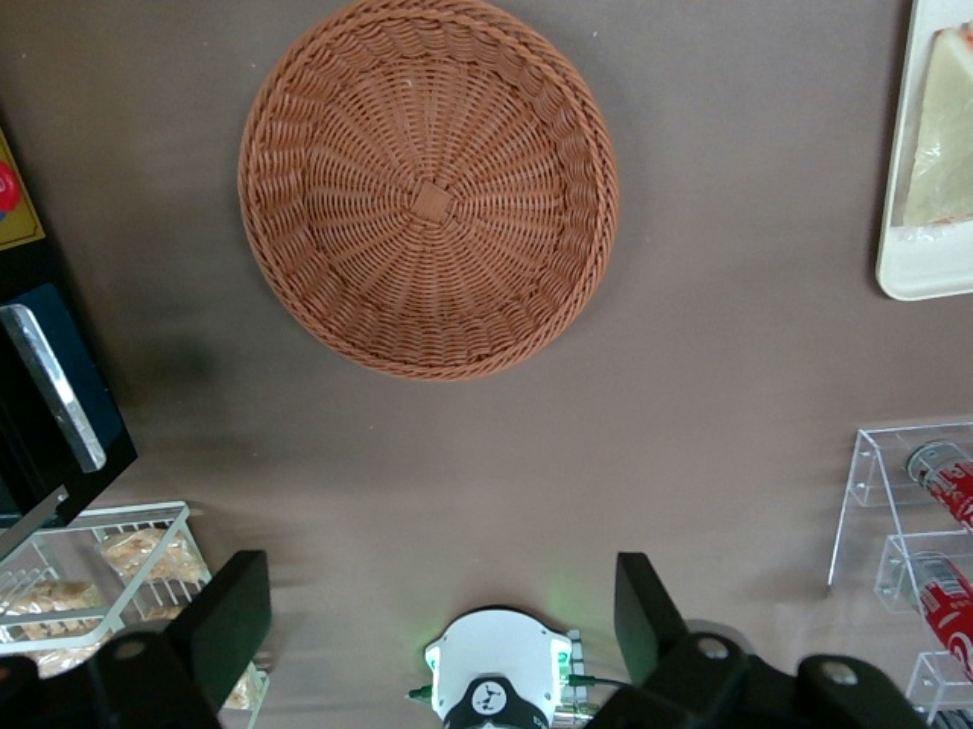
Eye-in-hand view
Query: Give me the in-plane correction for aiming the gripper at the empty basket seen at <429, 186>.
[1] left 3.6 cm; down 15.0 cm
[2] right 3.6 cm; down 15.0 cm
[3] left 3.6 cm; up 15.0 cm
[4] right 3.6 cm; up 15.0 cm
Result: 3
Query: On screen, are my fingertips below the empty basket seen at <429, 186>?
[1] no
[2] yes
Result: 2
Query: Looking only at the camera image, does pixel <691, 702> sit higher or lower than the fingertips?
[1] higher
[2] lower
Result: 2
